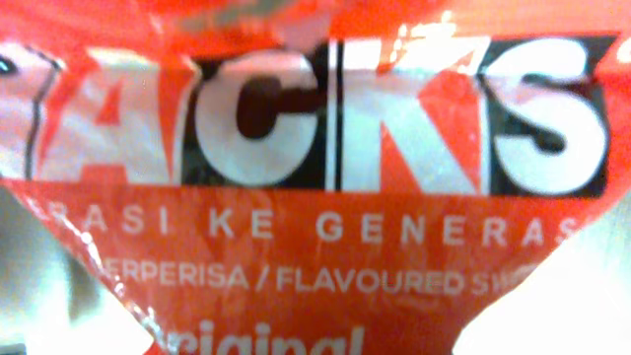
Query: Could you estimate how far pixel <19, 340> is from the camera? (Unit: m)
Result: About 0.291 m.
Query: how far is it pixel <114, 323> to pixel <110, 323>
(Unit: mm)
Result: About 4 mm.
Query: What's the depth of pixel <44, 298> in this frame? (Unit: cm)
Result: About 27.3 cm.
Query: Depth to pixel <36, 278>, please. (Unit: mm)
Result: About 270 mm.
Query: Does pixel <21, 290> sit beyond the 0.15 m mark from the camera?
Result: Yes.
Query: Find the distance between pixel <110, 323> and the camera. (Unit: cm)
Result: About 26.3 cm.
